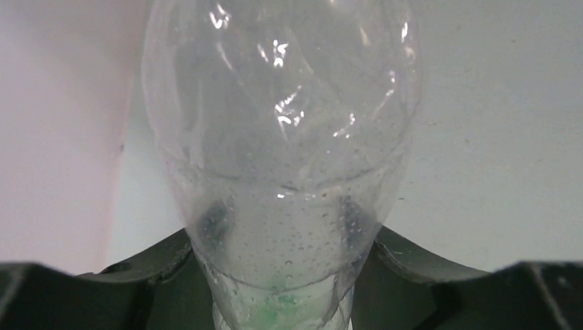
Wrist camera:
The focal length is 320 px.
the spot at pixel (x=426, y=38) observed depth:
10.1 inches.
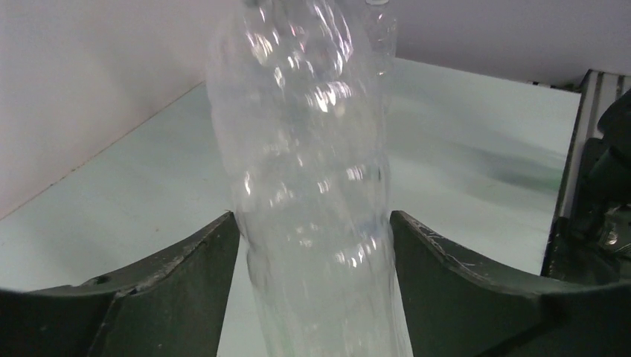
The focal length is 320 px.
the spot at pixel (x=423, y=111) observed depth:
22.5 inches.
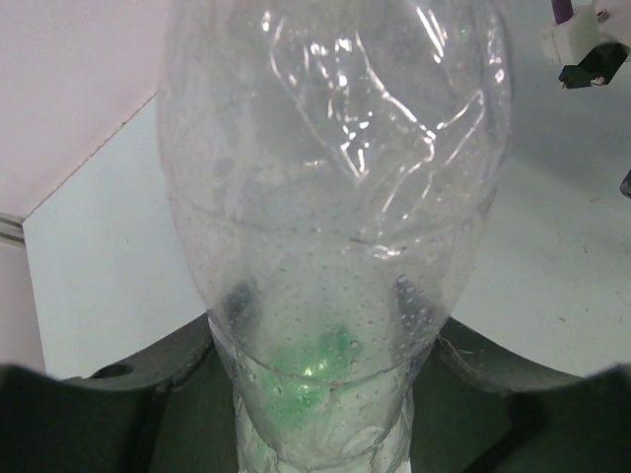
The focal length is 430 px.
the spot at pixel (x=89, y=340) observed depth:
19.2 inches.
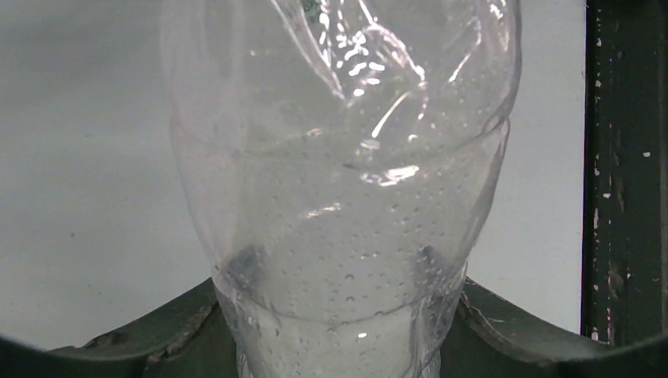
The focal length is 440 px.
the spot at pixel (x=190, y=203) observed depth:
15.7 inches.
